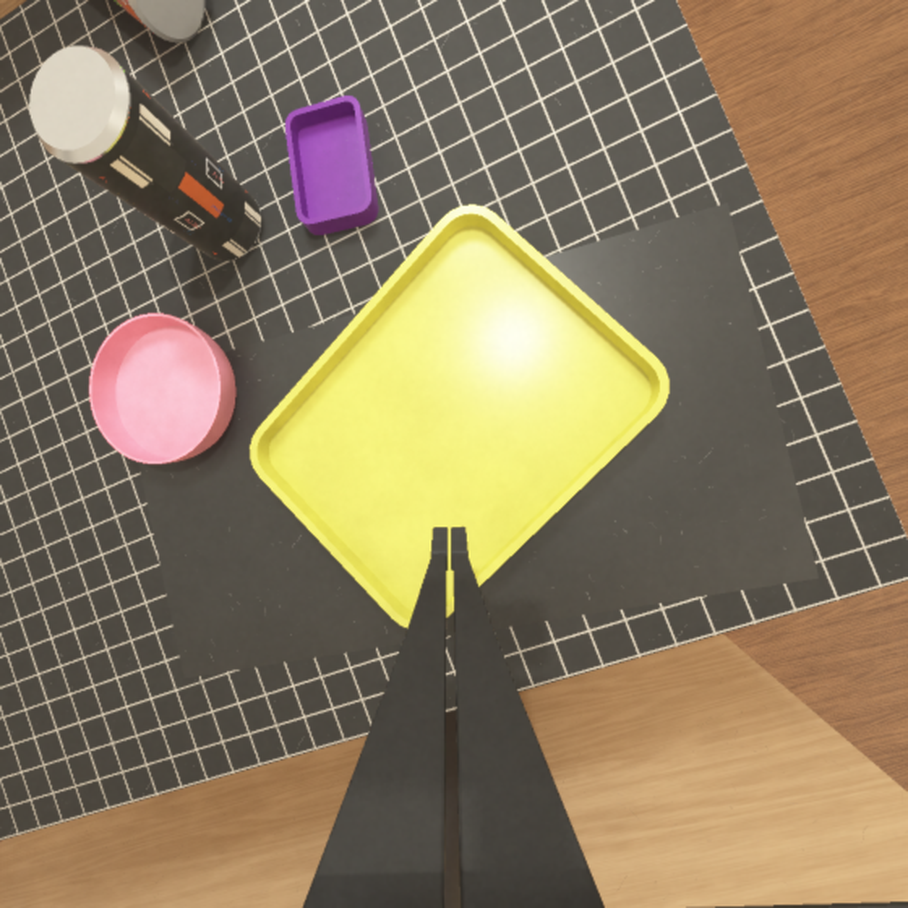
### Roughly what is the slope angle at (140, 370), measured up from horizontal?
0 deg.

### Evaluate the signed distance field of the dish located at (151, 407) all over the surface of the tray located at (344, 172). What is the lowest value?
126 mm.

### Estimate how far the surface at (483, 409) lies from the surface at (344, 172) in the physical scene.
232 mm.

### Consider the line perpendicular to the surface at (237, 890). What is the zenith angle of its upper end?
90 deg.

